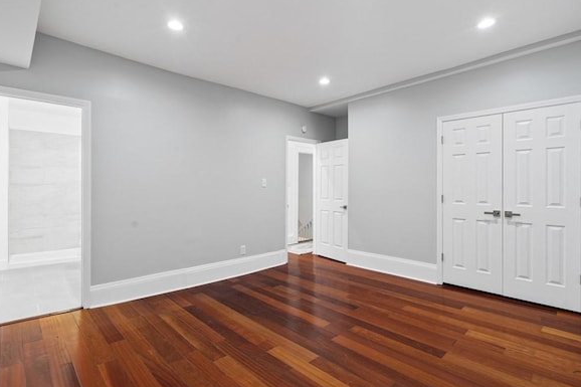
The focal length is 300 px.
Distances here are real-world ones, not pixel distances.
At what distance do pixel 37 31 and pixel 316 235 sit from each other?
4.71 m

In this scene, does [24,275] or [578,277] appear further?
[24,275]

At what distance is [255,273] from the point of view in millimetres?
4485

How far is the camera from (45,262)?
507 centimetres

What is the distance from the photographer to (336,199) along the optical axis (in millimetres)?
5299

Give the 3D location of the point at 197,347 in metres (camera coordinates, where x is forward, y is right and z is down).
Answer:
(2.40, -0.76, 1.25)

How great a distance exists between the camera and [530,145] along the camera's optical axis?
131 inches

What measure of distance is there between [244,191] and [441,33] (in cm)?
311

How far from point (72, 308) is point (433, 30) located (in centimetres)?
460

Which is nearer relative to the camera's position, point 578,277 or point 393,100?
point 578,277

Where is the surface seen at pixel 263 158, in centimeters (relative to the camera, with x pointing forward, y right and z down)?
(479, -44, -57)

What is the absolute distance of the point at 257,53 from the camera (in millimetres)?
3275

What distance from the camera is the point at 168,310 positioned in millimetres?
3118

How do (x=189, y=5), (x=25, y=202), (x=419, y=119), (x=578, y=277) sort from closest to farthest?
(x=189, y=5), (x=578, y=277), (x=419, y=119), (x=25, y=202)

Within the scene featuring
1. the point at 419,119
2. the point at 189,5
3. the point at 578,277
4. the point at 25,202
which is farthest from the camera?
the point at 25,202

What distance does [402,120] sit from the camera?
4.34 m

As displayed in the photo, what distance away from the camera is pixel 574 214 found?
3.08 metres

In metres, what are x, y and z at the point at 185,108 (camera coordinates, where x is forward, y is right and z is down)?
(3.86, -1.38, -1.12)

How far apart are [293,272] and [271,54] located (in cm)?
303

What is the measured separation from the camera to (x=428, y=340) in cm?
254

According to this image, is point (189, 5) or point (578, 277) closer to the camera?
point (189, 5)

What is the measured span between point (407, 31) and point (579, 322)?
3.22 meters

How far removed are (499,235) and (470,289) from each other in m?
0.76
